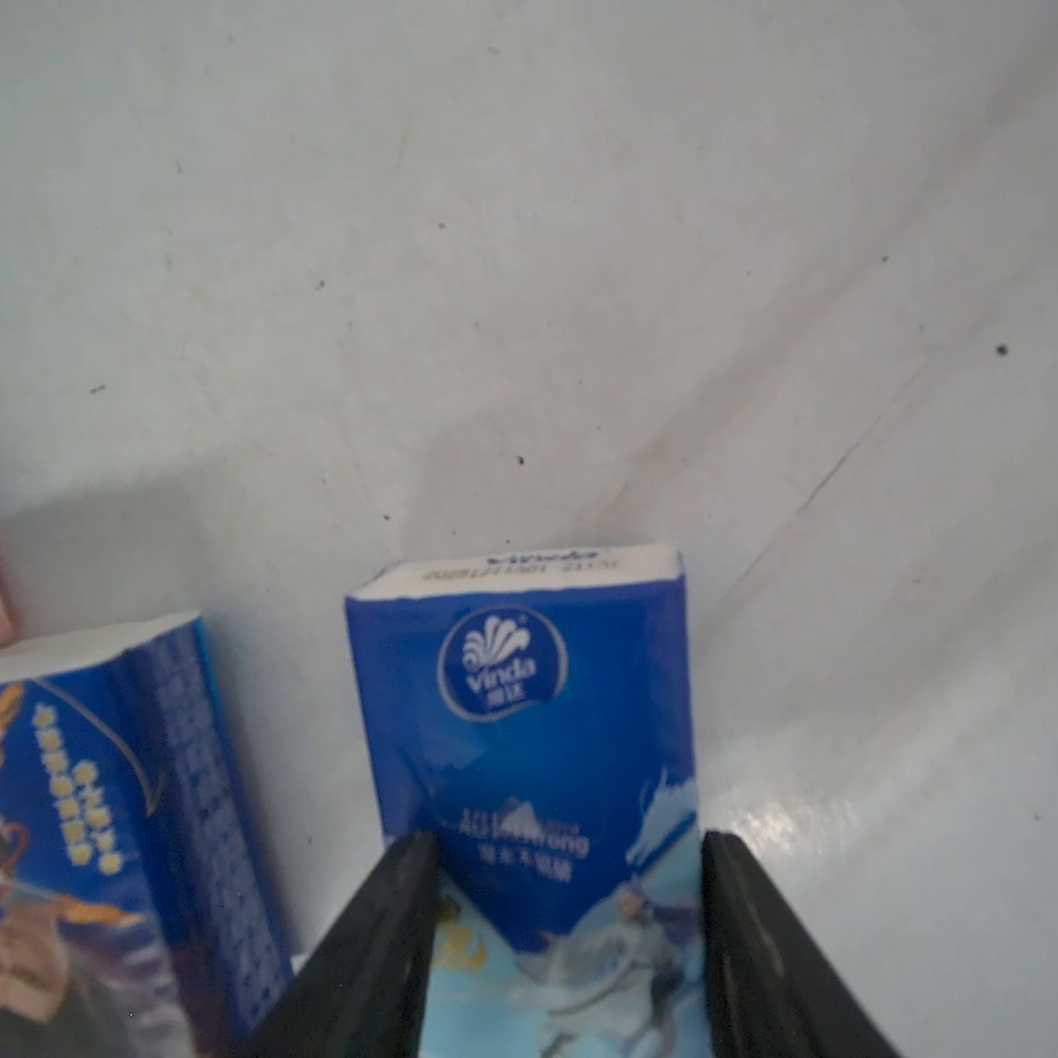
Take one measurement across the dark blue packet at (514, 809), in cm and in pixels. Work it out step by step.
Actual size ~ 4.5 cm
Edge pixels: (382, 818), (697, 799)
Size in the image = sqrt((697 - 382)**2 + (818 - 799)**2) = 316 px
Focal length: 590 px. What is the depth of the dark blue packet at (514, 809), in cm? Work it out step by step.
Distance = focal length * actual size / size in the image = 590 * 4.5 / 316 = 8.4 cm
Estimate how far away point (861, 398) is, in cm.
10.3
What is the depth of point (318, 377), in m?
0.106
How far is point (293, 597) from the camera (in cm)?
11.1
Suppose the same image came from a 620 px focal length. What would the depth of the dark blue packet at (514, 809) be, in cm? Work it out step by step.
Distance = focal length * actual size / size in the image = 620 * 4.5 / 316 = 8.8 cm
